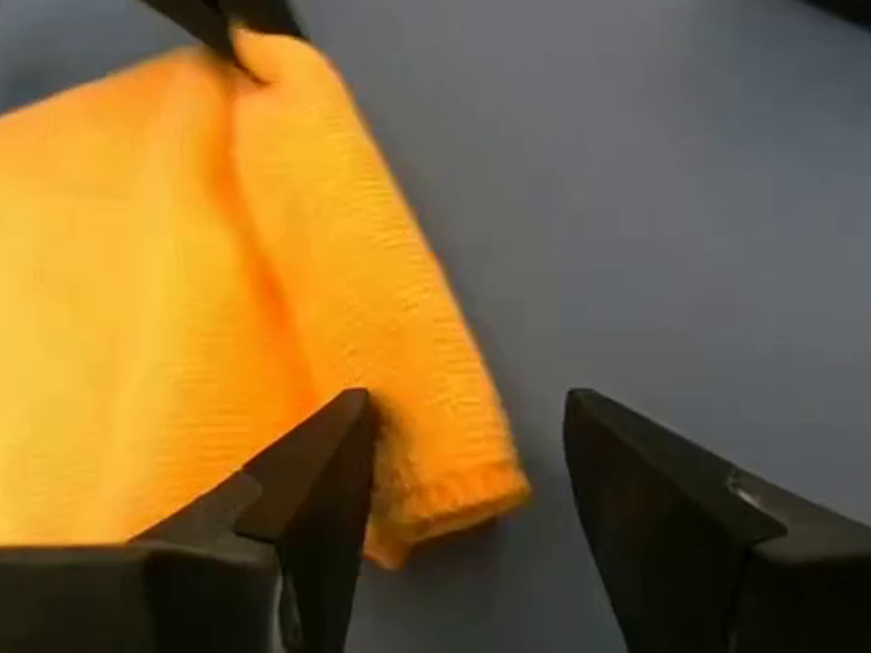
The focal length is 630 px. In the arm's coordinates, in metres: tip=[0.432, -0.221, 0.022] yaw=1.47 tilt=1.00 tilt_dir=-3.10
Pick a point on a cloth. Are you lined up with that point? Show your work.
Cloth: pixel (101, 284)
Where the gripper would land if lowered vertically: (465, 420)
Error right in the picture ≈ -0.089 m
Error up in the picture ≈ 0.047 m
Picture right, in the arm's axes = (cos(yaw), sin(yaw)) = (cos(1.47), sin(1.47)) = (0.101, 0.995)
Picture up, in the arm's axes = (-sin(yaw), cos(yaw)) = (-0.995, 0.101)
Move = error right * picture right + error up * picture up = -0.089 * (0.101, 0.995) + 0.047 * (-0.995, 0.101) = (-0.056, -0.084) m
New position = tip + move = (0.432, -0.221) + (-0.056, -0.084) = (0.376, -0.305) m
Distance to move = sqrt((-0.056)^2 + (-0.084)^2) = 0.101 m
Lined up (within 0.02 m)? 0.101 >= 0.02, so no
